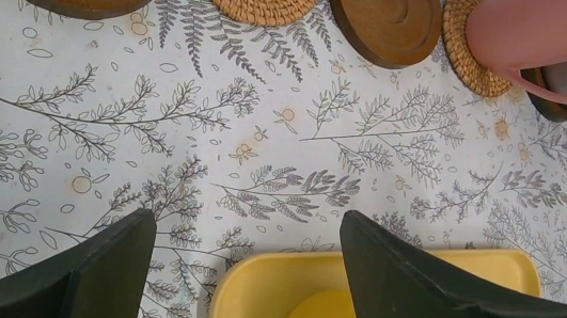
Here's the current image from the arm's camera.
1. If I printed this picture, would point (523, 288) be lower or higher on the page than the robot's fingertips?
lower
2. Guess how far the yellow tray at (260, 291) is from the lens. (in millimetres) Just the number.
246
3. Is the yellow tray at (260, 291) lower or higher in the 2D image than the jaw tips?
lower
